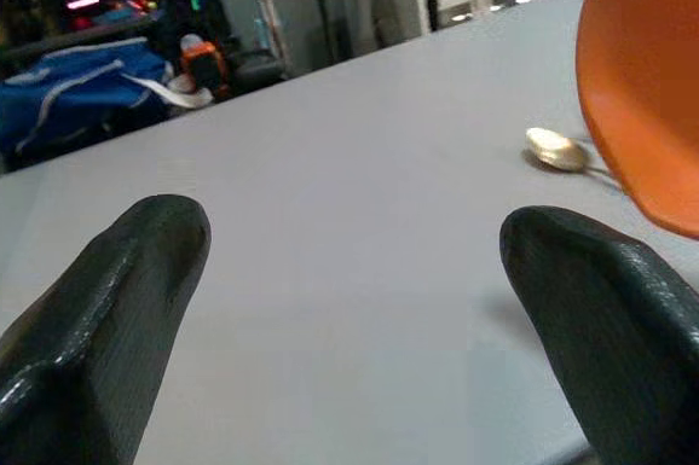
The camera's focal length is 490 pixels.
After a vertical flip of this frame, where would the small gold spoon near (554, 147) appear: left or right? right
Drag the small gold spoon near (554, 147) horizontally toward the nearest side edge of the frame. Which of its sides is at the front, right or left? right
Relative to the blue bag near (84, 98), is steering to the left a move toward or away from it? toward
